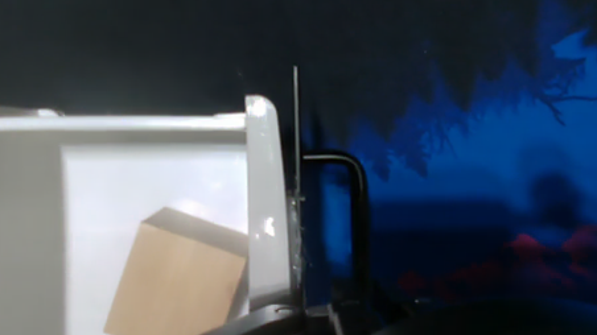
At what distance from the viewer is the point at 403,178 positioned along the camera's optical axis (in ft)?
1.314

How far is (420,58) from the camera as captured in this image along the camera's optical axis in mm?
396

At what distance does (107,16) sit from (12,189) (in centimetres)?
15.4

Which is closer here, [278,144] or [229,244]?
[278,144]

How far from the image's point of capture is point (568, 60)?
39.6 centimetres

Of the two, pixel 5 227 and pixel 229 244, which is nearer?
pixel 229 244

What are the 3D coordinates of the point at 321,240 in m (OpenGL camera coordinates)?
(0.015, -0.049, -0.404)

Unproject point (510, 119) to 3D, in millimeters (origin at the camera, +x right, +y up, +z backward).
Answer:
(137, 32, -398)

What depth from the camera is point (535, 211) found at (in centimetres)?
40.2

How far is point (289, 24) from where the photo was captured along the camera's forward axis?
15.56 inches

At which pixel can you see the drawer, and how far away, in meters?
(161, 198), 0.298 meters

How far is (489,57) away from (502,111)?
36mm

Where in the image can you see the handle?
[362, 224]

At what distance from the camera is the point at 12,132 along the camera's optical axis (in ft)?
0.700

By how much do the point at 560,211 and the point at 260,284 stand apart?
0.860 feet

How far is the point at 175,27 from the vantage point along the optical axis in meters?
0.396

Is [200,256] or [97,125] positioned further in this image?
[200,256]

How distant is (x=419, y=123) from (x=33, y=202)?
24.1 cm

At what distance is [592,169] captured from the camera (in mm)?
400
